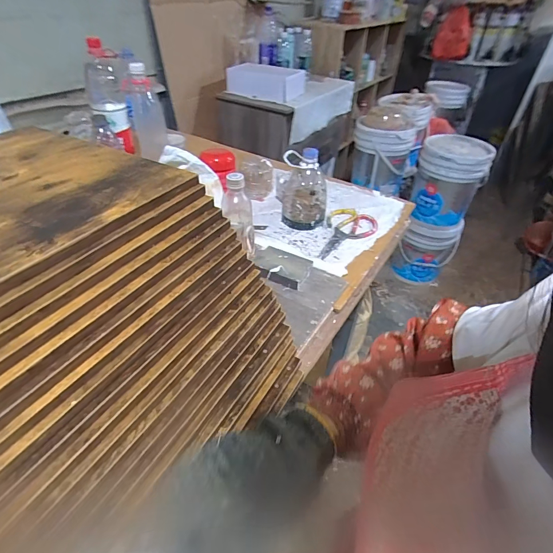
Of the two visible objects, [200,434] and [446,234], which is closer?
[200,434]

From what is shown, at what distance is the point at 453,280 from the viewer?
1.952 meters

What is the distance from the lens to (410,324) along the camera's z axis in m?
0.401

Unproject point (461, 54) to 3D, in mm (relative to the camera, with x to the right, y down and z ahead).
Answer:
(1191, -1430, 2195)

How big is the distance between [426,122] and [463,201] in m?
0.606

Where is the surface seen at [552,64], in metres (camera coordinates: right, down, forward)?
(1.615, -1.243, 2.001)

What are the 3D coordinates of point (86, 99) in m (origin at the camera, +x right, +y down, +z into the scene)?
(-0.670, -0.626, 1.205)

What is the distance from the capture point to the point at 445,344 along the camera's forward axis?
34.1 centimetres

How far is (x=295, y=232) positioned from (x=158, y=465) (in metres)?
0.558

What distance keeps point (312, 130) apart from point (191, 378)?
1544mm

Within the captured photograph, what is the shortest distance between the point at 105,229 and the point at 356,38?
2043mm

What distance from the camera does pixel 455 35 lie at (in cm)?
210.1

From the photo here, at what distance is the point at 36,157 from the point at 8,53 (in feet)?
3.835

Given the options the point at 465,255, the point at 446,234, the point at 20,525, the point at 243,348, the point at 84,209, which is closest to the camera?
the point at 20,525

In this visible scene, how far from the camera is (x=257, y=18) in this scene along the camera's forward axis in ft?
5.262

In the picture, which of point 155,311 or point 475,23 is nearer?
point 155,311

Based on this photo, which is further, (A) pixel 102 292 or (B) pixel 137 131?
(B) pixel 137 131

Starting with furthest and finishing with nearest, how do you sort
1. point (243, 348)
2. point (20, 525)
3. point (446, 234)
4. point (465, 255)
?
point (465, 255), point (446, 234), point (243, 348), point (20, 525)

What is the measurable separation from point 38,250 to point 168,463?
22.4 centimetres

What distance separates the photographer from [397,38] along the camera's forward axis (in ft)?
7.114

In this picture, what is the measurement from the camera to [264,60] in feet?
5.274

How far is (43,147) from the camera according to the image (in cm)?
45.4

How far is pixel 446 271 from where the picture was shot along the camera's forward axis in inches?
77.08
